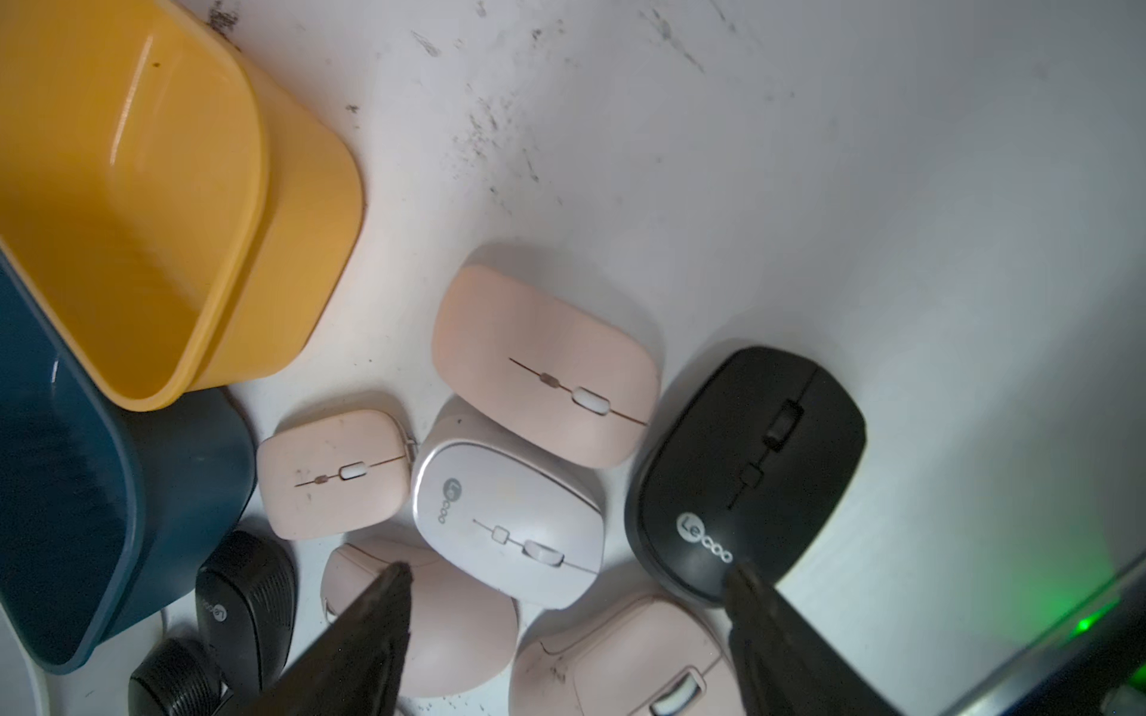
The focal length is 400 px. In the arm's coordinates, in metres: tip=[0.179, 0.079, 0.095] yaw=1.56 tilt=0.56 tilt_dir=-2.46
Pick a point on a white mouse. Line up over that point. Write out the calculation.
White mouse: pixel (507, 514)
Where the gripper would land: (631, 490)
Offset right in the picture: about -0.052 m
Offset up in the picture: about -0.016 m
Picture right, in the arm's axes = (cos(yaw), sin(yaw)) = (cos(1.56), sin(1.56)) = (0.011, 1.000)
Picture up, in the arm's axes = (-sin(yaw), cos(yaw)) = (-1.000, 0.011)
Move = offset right * picture right + offset up * picture up = -0.052 * (0.011, 1.000) + (-0.016) * (-1.000, 0.011) = (0.015, -0.052) m
New position = tip + move = (0.179, 0.079) + (0.015, -0.052) = (0.194, 0.027) m
Distance to move = sqrt(0.015^2 + (-0.052)^2) = 0.054 m
Lined up before moving (within 0.02 m)? 0.054 >= 0.02, so no
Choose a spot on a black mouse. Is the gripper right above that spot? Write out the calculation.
Black mouse: pixel (751, 471)
Where the gripper would land: (631, 490)
Offset right in the picture: about 0.041 m
Offset up in the picture: about 0.013 m
Picture right, in the arm's axes = (cos(yaw), sin(yaw)) = (cos(1.56), sin(1.56)) = (0.011, 1.000)
Picture up, in the arm's axes = (-sin(yaw), cos(yaw)) = (-1.000, 0.011)
Move = offset right * picture right + offset up * picture up = 0.041 * (0.011, 1.000) + 0.013 * (-1.000, 0.011) = (-0.013, 0.041) m
New position = tip + move = (0.179, 0.079) + (-0.013, 0.041) = (0.166, 0.120) m
Distance to move = sqrt((-0.013)^2 + 0.041^2) = 0.043 m
Lined up (within 0.02 m)? 0.043 >= 0.02, so no
